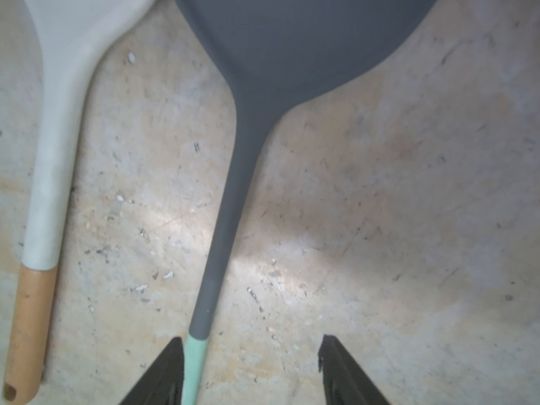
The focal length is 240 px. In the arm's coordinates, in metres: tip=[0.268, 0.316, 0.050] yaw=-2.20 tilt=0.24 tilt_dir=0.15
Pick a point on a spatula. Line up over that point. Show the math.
Spatula: at (83, 12)
Where the gripper would land: (268, 285)
Offset right in the image ≈ -0.082 m
Offset up in the image ≈ 0.122 m
Image right, in the arm's axes = (cos(yaw), sin(yaw)) = (cos(-2.20), sin(-2.20)) = (-0.589, -0.808)
Image up, in the arm's axes = (-sin(yaw), cos(yaw)) = (0.808, -0.589)
Move = offset right × image right + offset up × image up = -0.082 × (-0.589, -0.808) + 0.122 × (0.808, -0.589) = (0.147, -0.006) m
Target = tip + move = (0.268, 0.316) + (0.147, -0.006) = (0.415, 0.310) m
Length of the move = √(0.147² + (-0.006)²) = 0.147 m
Lined up before the move (within 0.02 m)? 0.147 ≥ 0.02, so no
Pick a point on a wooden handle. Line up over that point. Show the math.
Wooden handle: at (36, 283)
Where the gripper would land: (268, 285)
Offset right in the image ≈ -0.138 m
Offset up in the image ≈ -0.006 m
Image right, in the arm's axes = (cos(yaw), sin(yaw)) = (cos(-2.20), sin(-2.20)) = (-0.589, -0.808)
Image up, in the arm's axes = (-sin(yaw), cos(yaw)) = (0.808, -0.589)
Move = offset right × image right + offset up × image up = -0.138 × (-0.589, -0.808) + (-0.006) × (0.808, -0.589) = (0.076, 0.115) m
Target = tip + move = (0.268, 0.316) + (0.076, 0.115) = (0.344, 0.431) m
Length of the move = √(0.076² + 0.115²) = 0.138 m
Lined up before the move (within 0.02 m)? 0.138 ≥ 0.02, so no
